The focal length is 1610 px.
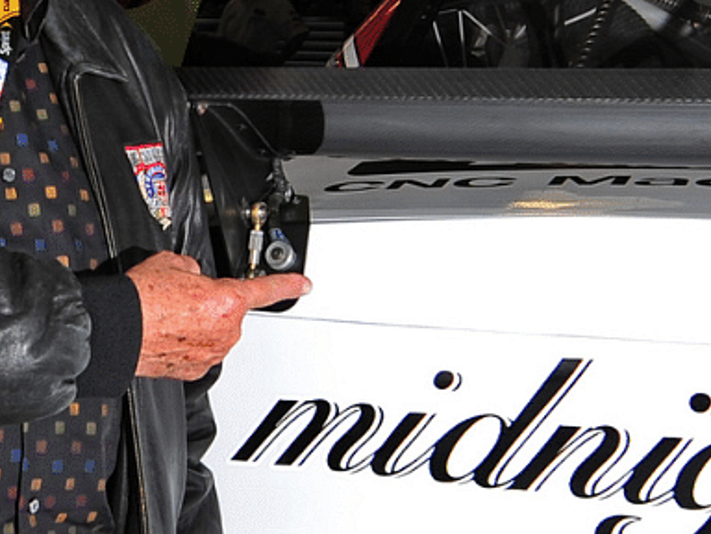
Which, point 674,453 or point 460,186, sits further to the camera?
point 460,186

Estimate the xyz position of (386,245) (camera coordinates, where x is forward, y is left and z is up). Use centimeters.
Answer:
(151, -3, 2)

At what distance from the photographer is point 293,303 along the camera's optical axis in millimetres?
1562

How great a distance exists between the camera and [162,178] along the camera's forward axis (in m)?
1.68

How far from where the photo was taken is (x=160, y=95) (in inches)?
68.2

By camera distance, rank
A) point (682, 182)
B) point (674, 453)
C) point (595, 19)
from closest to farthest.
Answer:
point (674, 453) < point (682, 182) < point (595, 19)

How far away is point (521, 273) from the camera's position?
1.45 meters

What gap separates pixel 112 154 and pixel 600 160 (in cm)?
50

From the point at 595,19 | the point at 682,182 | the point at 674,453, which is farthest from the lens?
the point at 595,19

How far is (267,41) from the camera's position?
1353cm

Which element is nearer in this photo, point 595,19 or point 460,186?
point 460,186

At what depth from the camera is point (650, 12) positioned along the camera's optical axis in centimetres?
290

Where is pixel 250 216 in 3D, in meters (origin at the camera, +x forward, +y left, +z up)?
(1.68, 0.11, 0.05)

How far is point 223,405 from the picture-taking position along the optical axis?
166 centimetres

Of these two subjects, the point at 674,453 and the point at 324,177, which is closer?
the point at 674,453

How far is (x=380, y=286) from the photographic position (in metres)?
1.51

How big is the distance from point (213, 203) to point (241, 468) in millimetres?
299

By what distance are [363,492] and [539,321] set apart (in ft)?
0.79

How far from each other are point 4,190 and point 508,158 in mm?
519

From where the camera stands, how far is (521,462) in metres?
1.44

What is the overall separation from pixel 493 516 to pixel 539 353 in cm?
16

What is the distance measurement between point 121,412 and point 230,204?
0.27 metres

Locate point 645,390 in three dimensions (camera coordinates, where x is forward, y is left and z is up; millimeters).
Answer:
(1397, -254, -108)
